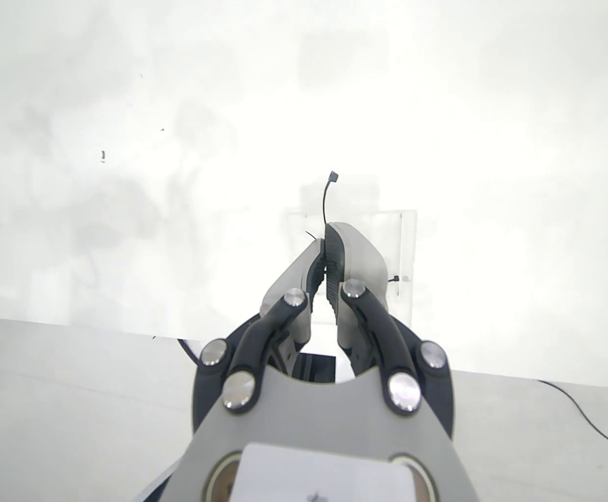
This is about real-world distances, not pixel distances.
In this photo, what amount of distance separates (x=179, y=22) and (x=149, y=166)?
12.6 cm

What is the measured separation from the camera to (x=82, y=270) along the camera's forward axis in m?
0.295

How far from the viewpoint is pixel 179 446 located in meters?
1.545

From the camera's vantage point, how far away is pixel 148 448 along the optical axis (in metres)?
1.631

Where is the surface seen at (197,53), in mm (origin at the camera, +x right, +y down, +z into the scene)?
(-89, -167, 182)

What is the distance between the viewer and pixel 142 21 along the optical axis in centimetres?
18.6

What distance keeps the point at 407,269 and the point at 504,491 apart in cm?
168.5

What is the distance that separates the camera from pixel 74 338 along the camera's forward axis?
150.5 cm

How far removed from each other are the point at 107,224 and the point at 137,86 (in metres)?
0.149

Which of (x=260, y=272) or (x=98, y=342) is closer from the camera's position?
(x=260, y=272)

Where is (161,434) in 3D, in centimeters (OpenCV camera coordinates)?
(-87.7, 114.2, 156.0)

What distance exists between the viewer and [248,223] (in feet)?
0.720

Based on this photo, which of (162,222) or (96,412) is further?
(96,412)

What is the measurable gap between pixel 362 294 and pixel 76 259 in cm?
36.1

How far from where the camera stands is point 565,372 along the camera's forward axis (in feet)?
0.581

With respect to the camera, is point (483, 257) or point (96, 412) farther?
point (96, 412)

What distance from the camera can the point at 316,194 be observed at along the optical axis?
193mm

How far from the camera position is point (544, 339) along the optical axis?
6.88 inches

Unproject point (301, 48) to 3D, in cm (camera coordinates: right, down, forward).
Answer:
(-0.1, -15.8, 16.0)

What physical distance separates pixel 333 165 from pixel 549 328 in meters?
0.230

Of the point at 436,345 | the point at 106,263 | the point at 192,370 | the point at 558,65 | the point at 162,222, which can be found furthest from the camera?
the point at 192,370

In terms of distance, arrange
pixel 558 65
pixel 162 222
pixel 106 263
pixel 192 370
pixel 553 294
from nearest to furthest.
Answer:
pixel 558 65 → pixel 553 294 → pixel 162 222 → pixel 106 263 → pixel 192 370

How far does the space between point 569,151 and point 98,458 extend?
2819 millimetres
